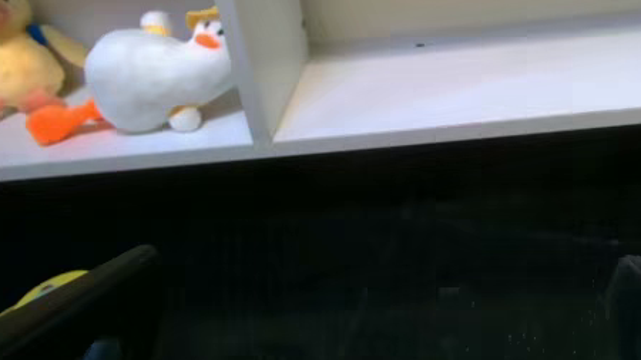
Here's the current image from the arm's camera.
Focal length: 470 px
Operator: To put a marker next to the yellow duck plush at (17,73) on the side nearest the white duck plush at (157,76), should it go on the left or right of the yellow duck plush at (17,73) in the photo?
Robot: Right
Operator: To drag a cursor across this photo from the yellow duck plush at (17,73) to the white duck plush at (157,76), which way would you move the mouse, right or left?
Robot: Right
